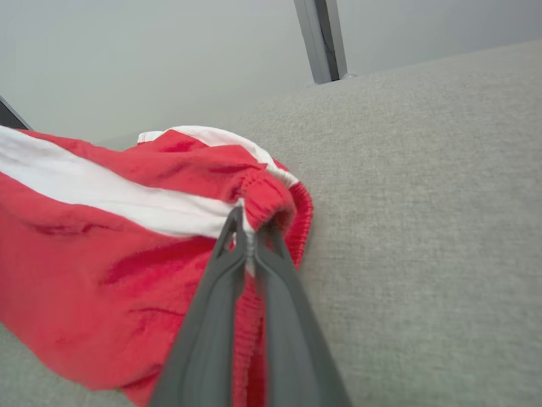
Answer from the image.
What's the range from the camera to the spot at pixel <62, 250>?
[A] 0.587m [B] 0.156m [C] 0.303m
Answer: [B]
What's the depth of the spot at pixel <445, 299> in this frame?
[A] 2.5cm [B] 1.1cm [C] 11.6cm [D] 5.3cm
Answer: [C]
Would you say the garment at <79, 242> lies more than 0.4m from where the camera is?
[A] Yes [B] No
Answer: [B]
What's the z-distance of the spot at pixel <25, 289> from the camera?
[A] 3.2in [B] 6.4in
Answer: [B]
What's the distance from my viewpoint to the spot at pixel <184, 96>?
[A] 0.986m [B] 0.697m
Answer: [B]
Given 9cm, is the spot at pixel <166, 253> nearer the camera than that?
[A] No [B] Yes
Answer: [A]
